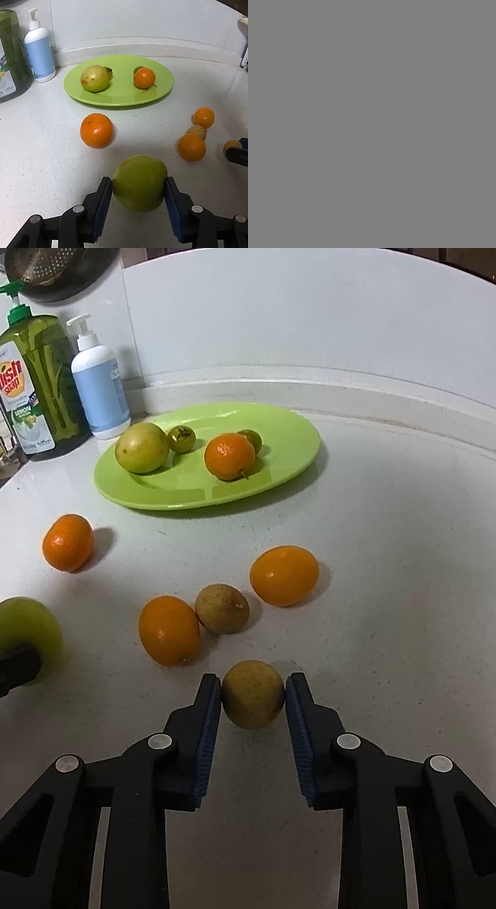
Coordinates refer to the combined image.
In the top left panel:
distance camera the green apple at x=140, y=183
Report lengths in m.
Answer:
Around 0.101 m.
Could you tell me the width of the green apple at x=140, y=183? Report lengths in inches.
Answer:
Around 1.6 in.
